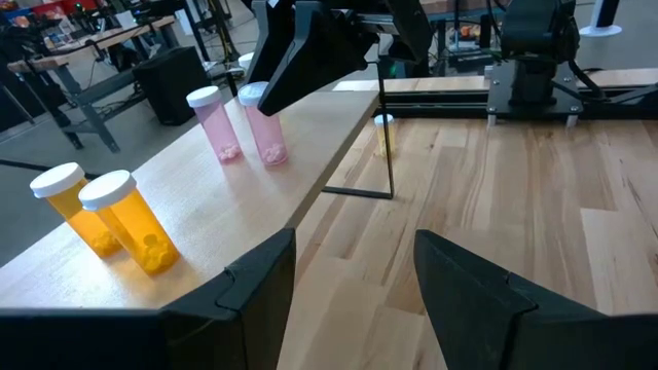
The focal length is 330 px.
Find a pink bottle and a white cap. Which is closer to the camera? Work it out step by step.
Pink bottle: at (204, 98), depth ~ 26.2 cm
White cap: at (110, 188), depth ~ 16.8 cm
Comparison: 16.8 < 26.2
Closer to the camera: white cap
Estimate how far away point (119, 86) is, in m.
3.078
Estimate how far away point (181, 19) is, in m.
3.681
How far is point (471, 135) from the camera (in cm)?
52.0
